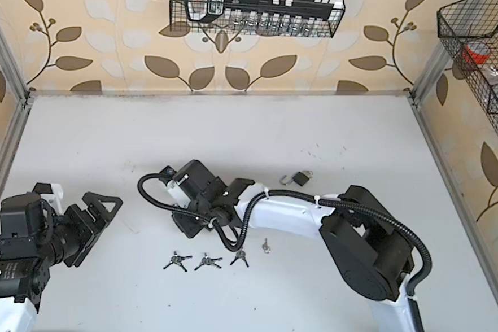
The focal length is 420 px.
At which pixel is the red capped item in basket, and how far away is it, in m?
(475, 51), 0.891 m
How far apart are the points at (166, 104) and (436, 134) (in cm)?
78.2
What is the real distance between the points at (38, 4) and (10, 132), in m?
0.388
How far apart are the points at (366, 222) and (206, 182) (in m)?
0.285
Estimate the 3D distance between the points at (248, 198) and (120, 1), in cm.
62.7
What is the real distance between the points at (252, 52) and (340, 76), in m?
0.282
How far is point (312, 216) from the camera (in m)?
0.567
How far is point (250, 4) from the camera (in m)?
0.857
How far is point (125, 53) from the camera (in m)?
1.152
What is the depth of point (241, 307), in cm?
84.9
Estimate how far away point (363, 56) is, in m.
1.155
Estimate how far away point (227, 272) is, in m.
0.901
